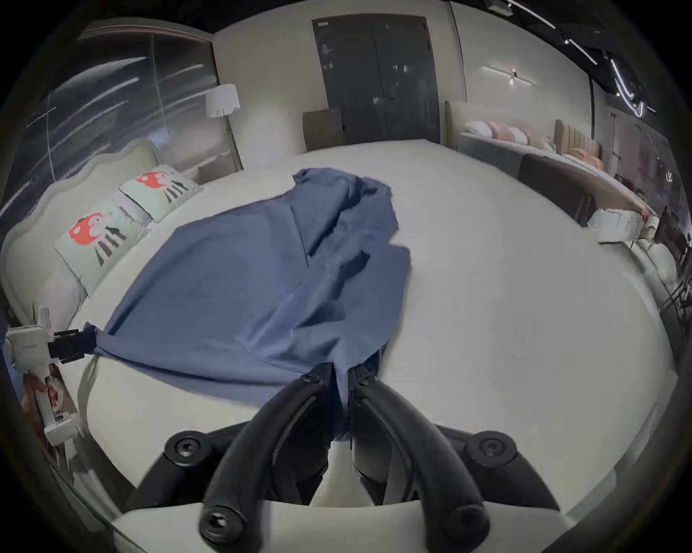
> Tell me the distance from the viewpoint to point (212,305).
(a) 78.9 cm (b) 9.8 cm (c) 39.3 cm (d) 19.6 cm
d
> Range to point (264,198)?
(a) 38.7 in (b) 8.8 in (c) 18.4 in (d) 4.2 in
c
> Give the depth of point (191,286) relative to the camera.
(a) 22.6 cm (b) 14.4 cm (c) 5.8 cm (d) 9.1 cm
a
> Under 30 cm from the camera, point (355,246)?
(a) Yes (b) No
a
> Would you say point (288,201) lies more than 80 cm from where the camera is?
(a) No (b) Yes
a
